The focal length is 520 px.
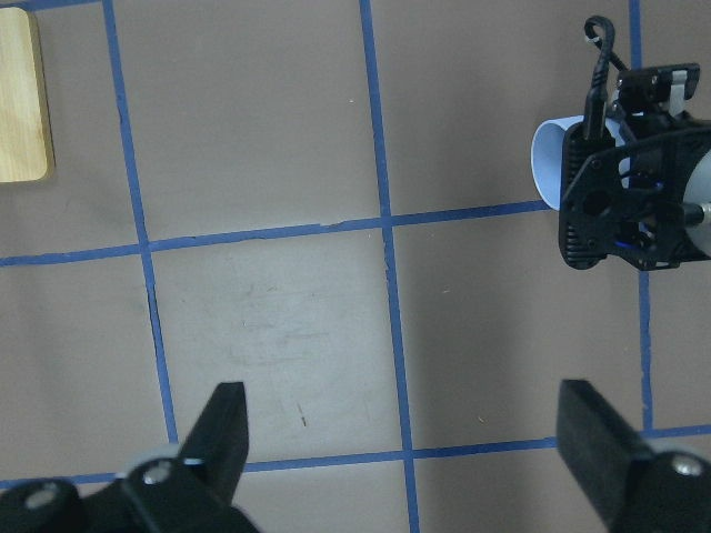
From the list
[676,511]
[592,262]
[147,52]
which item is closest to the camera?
[676,511]

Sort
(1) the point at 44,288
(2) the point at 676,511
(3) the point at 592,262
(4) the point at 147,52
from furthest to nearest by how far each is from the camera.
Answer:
(1) the point at 44,288 → (4) the point at 147,52 → (3) the point at 592,262 → (2) the point at 676,511

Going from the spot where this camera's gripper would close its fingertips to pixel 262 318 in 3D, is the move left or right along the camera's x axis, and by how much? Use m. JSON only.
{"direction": "left", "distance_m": 0.113}

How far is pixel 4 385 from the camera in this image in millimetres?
539

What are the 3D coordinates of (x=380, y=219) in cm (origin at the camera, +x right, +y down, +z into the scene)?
(1.5, -4.4, 50.1)

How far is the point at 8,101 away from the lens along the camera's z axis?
1.608 ft

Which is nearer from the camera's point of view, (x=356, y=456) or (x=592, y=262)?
(x=592, y=262)

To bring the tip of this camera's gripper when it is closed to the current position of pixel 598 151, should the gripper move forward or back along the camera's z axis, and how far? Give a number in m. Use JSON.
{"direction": "forward", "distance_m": 0.147}

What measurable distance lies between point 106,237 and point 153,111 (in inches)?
5.20

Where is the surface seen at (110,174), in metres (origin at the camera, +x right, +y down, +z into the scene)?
(-0.247, -0.087, 0.505)

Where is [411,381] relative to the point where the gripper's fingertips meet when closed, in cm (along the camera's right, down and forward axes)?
(3.5, 7.9, 36.2)

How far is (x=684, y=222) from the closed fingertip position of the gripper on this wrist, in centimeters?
19.5

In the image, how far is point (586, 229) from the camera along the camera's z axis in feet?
0.987

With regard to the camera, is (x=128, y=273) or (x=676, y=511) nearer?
(x=676, y=511)

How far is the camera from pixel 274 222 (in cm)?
50.5

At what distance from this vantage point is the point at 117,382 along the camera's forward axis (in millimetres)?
534

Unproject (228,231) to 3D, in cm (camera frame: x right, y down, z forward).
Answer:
(-13.3, -3.2, 50.8)

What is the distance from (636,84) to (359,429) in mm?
389

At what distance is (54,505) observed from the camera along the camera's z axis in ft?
0.295

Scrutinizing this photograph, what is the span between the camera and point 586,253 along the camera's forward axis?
30.8cm

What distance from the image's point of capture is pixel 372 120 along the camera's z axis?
1.603 ft

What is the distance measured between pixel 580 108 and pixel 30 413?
0.630m

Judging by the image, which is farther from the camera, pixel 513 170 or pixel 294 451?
pixel 294 451

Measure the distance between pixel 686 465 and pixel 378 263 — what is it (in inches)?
16.33

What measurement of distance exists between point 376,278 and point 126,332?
10.21 inches

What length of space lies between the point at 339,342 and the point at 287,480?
15.9 centimetres

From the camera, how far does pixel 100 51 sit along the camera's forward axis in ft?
1.605
